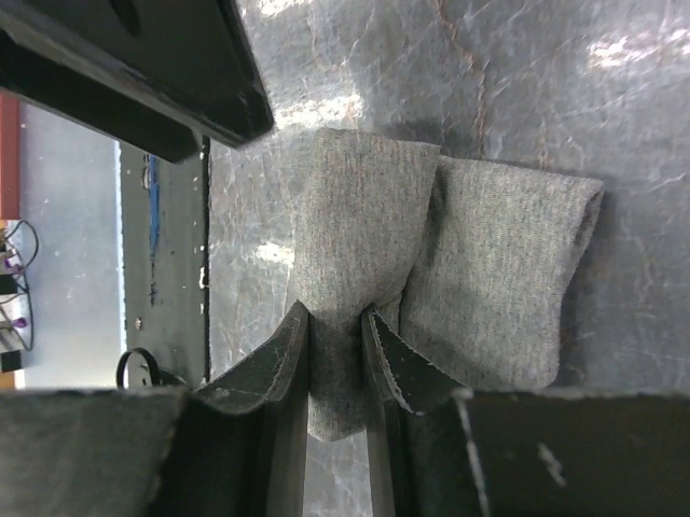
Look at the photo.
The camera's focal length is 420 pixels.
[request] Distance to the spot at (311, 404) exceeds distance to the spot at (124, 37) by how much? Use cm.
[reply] 5 centimetres
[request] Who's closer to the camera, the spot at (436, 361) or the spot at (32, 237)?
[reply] the spot at (436, 361)
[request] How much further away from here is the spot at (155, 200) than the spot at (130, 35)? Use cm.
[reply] 20 centimetres
